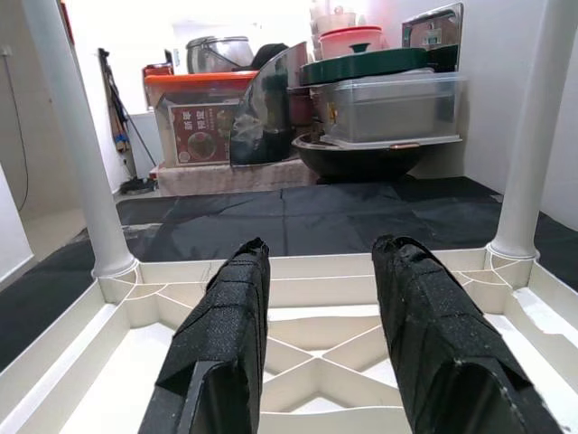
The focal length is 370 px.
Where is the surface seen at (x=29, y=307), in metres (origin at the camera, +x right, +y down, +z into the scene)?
(-0.313, 0.118, 0.439)

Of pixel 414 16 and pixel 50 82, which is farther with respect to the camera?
pixel 414 16

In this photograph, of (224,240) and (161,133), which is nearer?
(224,240)

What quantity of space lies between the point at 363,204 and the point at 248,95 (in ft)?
2.00

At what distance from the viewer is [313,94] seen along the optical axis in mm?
1090

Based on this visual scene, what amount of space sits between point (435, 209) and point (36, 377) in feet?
2.06

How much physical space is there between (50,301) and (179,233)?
8.88 inches

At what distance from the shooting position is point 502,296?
0.37m

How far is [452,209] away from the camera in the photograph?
682 millimetres

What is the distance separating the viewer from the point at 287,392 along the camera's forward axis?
0.28m

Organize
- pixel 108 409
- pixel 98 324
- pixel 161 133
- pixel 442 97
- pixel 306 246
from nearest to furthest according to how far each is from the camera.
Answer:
pixel 108 409 → pixel 98 324 → pixel 306 246 → pixel 442 97 → pixel 161 133

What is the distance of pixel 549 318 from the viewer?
0.36 m

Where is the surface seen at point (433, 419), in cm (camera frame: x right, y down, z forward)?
(2.6, 3.8, 6.7)

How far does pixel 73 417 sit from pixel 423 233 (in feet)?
1.65

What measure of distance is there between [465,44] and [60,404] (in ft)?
3.06

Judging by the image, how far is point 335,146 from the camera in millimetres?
918

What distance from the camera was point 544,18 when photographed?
0.33 metres

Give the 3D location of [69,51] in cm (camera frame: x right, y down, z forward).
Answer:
(-22.6, -16.1, 37.8)

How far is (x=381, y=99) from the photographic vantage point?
2.713 ft

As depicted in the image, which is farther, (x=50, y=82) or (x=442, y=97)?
(x=442, y=97)

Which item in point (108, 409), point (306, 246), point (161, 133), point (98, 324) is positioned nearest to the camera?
point (108, 409)

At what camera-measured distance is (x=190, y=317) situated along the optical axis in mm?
70

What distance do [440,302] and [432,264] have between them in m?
0.01
